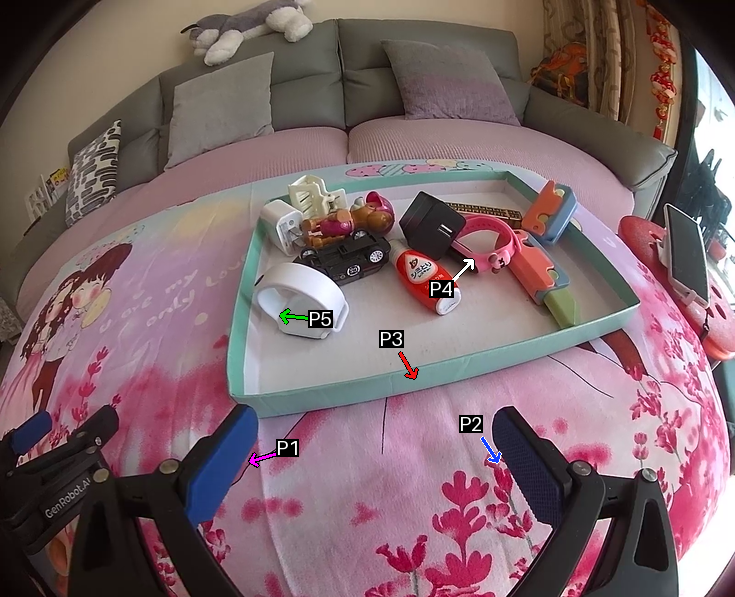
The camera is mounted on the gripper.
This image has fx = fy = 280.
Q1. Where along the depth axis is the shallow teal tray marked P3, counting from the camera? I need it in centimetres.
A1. I'd say 14.2 cm.

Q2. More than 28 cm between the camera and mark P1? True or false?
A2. false

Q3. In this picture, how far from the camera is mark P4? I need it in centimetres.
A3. Somewhere near 19.9 cm.

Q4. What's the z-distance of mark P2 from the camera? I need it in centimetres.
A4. The camera is 12.7 cm from mark P2.

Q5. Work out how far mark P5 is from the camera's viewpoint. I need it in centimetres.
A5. Approximately 19.2 cm.

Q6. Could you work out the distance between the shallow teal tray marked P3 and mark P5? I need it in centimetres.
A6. 10.5 cm

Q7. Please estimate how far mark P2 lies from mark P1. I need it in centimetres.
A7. Straight line: 13.5 cm.

